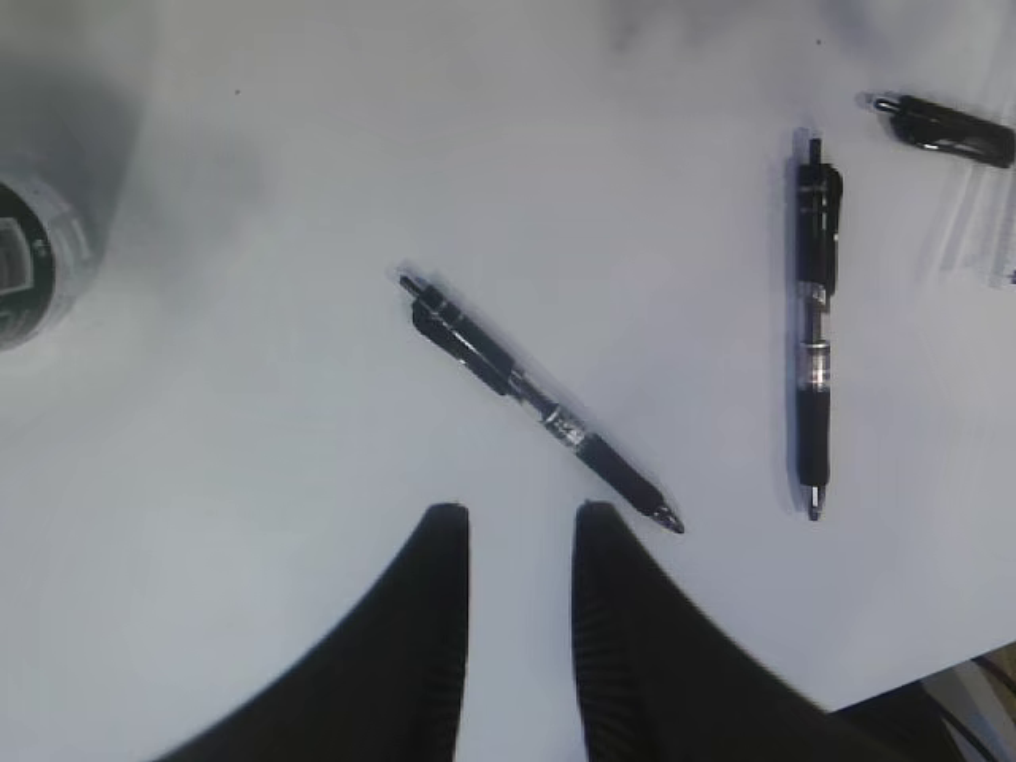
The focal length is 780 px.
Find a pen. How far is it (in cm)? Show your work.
Pixel: (438, 318)
Opposite edges: (400, 285), (678, 532)
Size in the image = sqrt((678 - 400)**2 + (532 - 285)**2) = 372 px
True size ~ 14.6 cm
Distance from the camera = focal length * true size / size in the image = 780 * 14.6 / 372 = 30.6 cm
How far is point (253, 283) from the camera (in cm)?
28.3
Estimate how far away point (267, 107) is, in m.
0.27
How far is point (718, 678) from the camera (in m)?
0.07
